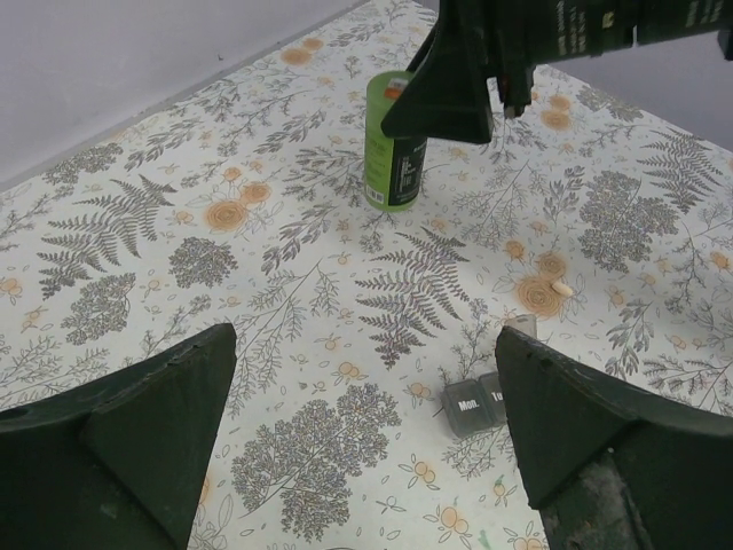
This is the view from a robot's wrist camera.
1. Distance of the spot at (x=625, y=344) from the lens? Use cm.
39.9
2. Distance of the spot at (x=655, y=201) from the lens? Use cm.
50.6
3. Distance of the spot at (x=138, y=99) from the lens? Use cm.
53.1
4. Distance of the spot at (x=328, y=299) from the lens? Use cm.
40.1
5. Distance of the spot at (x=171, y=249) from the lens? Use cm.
41.8
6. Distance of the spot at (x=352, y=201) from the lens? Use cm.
46.9
